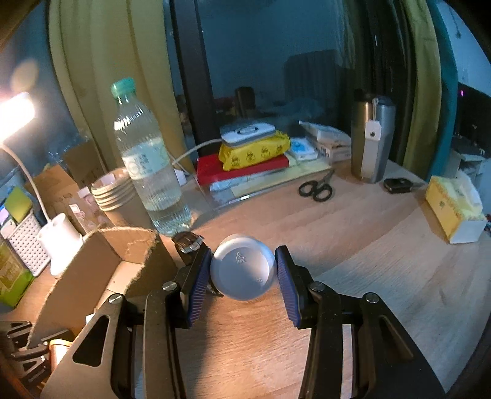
Q: To pick up the small white plastic bottle, how wide is it across?
A: Maybe 40 millimetres.
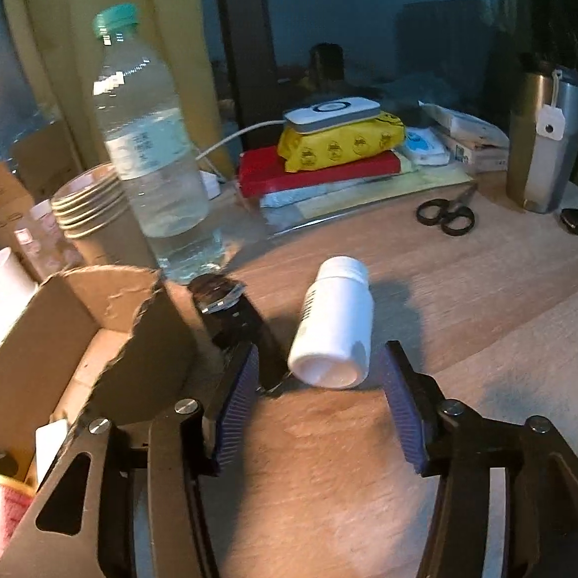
Q: To pick up the white pill bottle, how wide is it across?
A: Maybe 40 millimetres.
